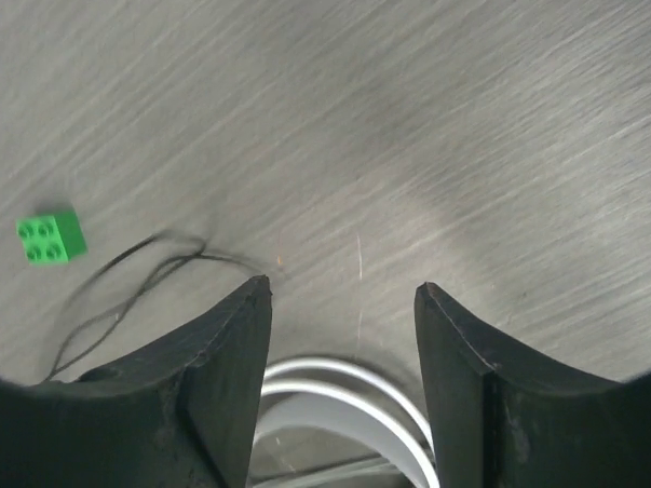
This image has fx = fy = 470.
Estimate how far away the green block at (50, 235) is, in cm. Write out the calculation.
True size ~ 3.2 cm
Endpoints: (47, 215), (56, 262)
Size in pixels = sqrt((56 - 47)**2 + (262 - 215)**2) = 48 px
Distance from the camera = focal length * true size / size in pixels = 470 * 3.2 / 48 = 31.3 cm
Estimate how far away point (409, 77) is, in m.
0.26
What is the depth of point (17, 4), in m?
0.28
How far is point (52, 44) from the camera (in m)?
0.29
